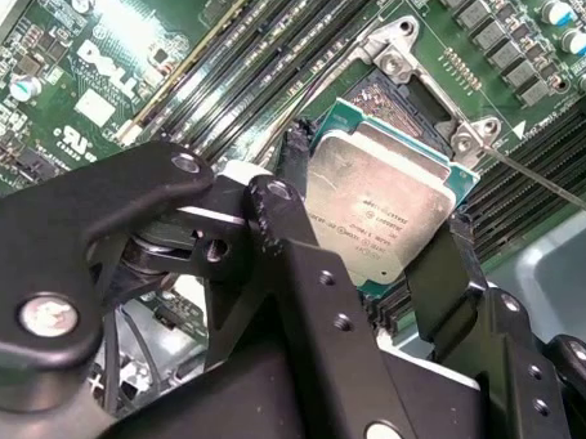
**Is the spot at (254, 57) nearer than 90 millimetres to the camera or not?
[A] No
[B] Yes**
[A]

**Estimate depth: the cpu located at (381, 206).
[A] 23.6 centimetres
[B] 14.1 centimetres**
[B]

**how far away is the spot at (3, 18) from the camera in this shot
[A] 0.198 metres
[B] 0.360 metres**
[A]

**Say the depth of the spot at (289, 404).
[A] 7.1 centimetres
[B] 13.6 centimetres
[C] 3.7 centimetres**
[A]

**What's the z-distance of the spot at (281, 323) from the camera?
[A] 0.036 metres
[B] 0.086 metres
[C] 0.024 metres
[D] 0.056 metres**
[B]

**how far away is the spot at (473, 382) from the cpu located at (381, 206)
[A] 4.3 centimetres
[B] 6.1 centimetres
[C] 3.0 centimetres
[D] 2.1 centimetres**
[B]

